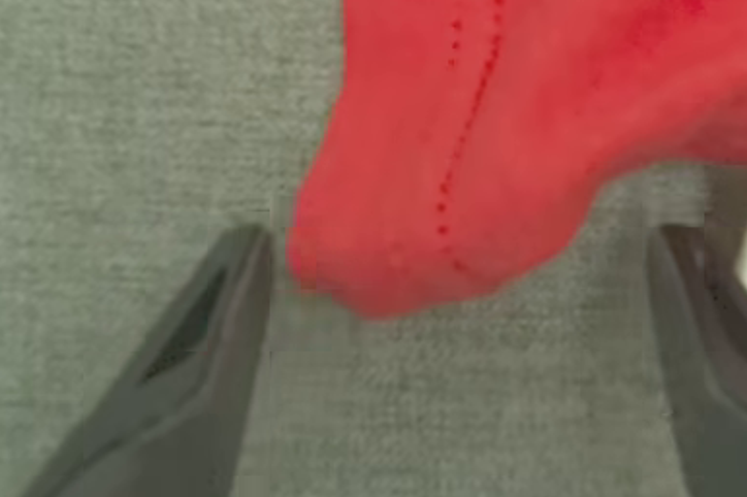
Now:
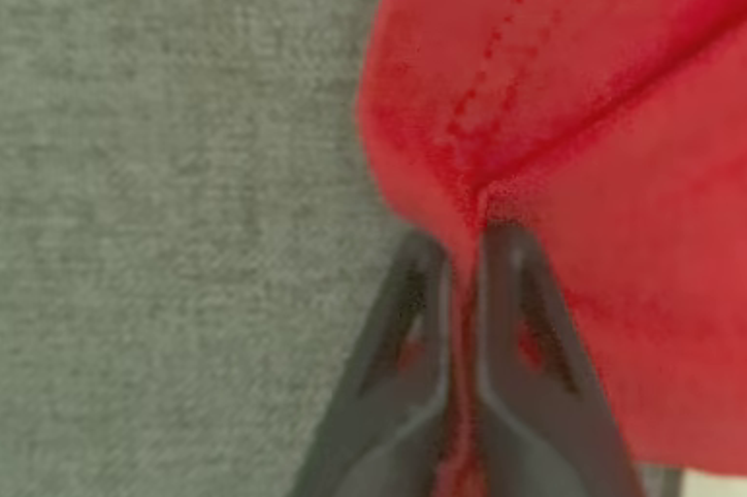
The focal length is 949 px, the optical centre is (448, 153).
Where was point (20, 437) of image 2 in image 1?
[31, 89]
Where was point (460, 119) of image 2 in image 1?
out of view
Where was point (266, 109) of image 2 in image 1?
out of view
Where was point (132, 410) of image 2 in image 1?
[135, 70]
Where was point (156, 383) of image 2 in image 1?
[158, 46]
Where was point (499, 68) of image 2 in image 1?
out of view
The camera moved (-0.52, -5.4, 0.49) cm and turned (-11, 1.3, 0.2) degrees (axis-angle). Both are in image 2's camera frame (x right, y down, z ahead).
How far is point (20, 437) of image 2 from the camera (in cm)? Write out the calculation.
In image 1: (31, 89)
Lens distortion: small
Without the rotation = (31, 89) rotated by (11, -1.3, -0.2) degrees = (-10, -99)
Disparity in y = -99 - 437 = -536 px
Pixels from centre = -99 - 153 = -252 px
Depth = (focal length × move down - pixels from centre × move ahead) / disparity = (949 × (-5.4) - (-252) × 0.49) / (-536) = (-5124.6 - (-123.48)) / (-536) = -5001.12 / (-536) = 9.3 cm
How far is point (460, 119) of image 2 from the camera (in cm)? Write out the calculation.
In image 1: out of view, so can't triangulate
Depth by eye ≈ 9.5 cm
